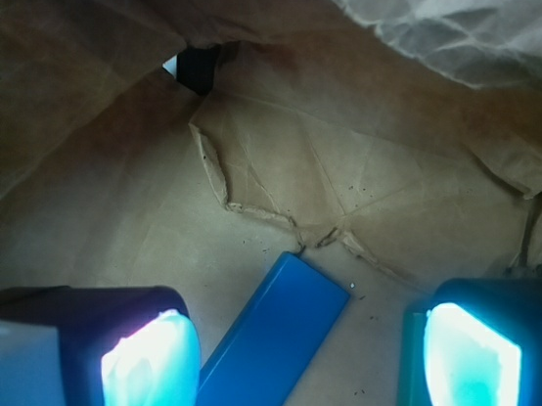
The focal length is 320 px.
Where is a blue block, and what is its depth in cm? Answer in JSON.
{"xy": [252, 371], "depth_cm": 10.9}
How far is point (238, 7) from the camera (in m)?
0.082
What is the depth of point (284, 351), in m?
0.111
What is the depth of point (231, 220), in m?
0.138
